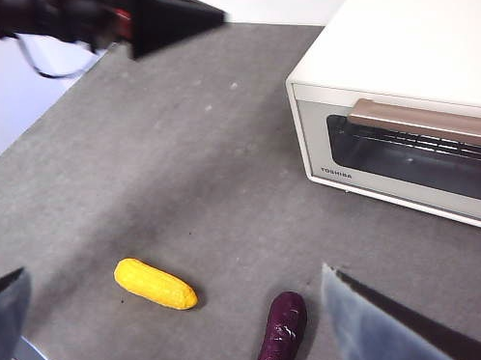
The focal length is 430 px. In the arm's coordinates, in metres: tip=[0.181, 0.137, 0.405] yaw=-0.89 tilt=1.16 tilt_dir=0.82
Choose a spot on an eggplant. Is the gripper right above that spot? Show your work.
Eggplant: at (277, 346)
Spot straight below the gripper: below the image
Error right in the image: about 0.005 m
Error up in the image: about 0.136 m
Image right, in the arm's axes = (cos(yaw), sin(yaw)) = (cos(-0.89), sin(-0.89)) = (0.629, -0.777)
Image up, in the arm's axes = (-sin(yaw), cos(yaw)) = (0.777, 0.629)
Move = error right * image right + error up * image up = 0.005 * (0.629, -0.777) + 0.136 * (0.777, 0.629) = (0.109, 0.082) m
Goal = tip + move = (0.181, 0.137) + (0.109, 0.082) = (0.290, 0.219) m
Length of the move = sqrt(0.109^2 + 0.082^2) = 0.136 m
Lined up (within 0.02 m)? 0.136 >= 0.02, so no
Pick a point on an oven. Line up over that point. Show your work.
Oven: at (391, 90)
Spot straight below the gripper: below the image
Error right in the image: about 0.158 m
Error up in the image: about 0.289 m
Image right, in the arm's axes = (cos(yaw), sin(yaw)) = (cos(-0.89), sin(-0.89)) = (0.629, -0.777)
Image up, in the arm's axes = (-sin(yaw), cos(yaw)) = (0.777, 0.629)
Move = error right * image right + error up * image up = 0.158 * (0.629, -0.777) + 0.289 * (0.777, 0.629) = (0.324, 0.059) m
Goal = tip + move = (0.181, 0.137) + (0.324, 0.059) = (0.505, 0.196) m
Length of the move = sqrt(0.324^2 + 0.059^2) = 0.329 m
Already lined up (within 0.02 m)? 0.329 >= 0.02, so no
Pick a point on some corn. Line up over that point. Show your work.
Corn: at (155, 285)
Spot straight below the gripper: below the image
Error right in the image: about -0.140 m
Error up in the image: about 0.238 m
Image right, in the arm's axes = (cos(yaw), sin(yaw)) = (cos(-0.89), sin(-0.89)) = (0.629, -0.777)
Image up, in the arm's axes = (-sin(yaw), cos(yaw)) = (0.777, 0.629)
Move = error right * image right + error up * image up = -0.140 * (0.629, -0.777) + 0.238 * (0.777, 0.629) = (0.097, 0.258) m
Goal = tip + move = (0.181, 0.137) + (0.097, 0.258) = (0.278, 0.395) m
Length of the move = sqrt(0.097^2 + 0.258^2) = 0.276 m
Already lined up (within 0.02 m)? 0.276 >= 0.02, so no
